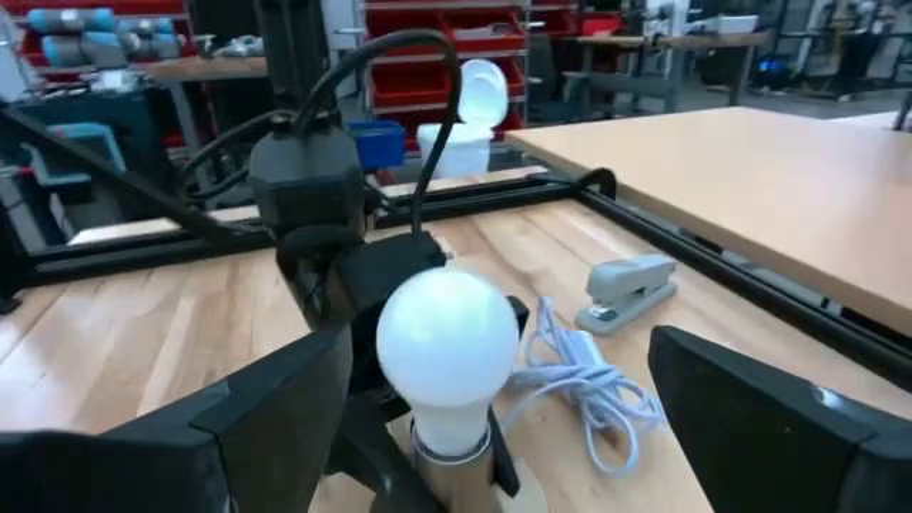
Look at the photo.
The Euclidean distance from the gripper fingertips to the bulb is 0.065 m.
